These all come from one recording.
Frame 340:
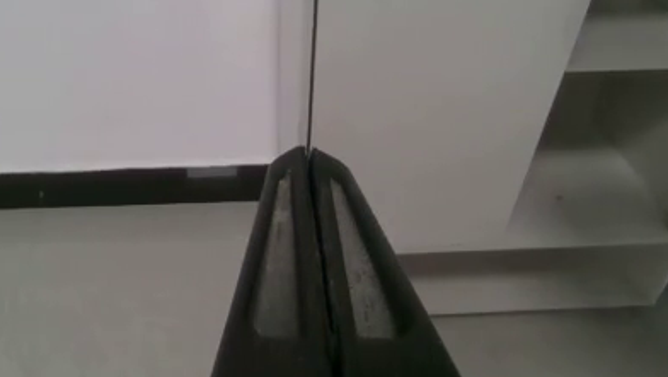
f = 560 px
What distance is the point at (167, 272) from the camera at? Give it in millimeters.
693

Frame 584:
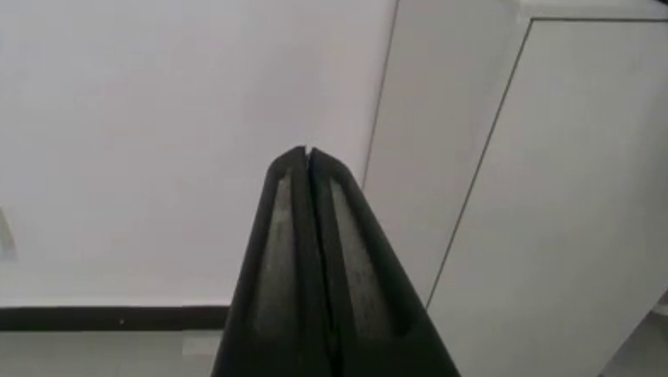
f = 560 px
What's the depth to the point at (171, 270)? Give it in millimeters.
763

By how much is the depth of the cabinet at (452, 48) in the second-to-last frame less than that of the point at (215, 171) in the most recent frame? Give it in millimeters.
206

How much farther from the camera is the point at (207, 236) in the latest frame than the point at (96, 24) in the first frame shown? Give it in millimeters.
121

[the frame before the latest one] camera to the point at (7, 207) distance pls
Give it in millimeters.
716

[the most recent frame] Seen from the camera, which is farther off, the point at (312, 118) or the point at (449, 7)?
point at (312, 118)

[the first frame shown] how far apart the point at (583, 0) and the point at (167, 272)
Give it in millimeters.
533

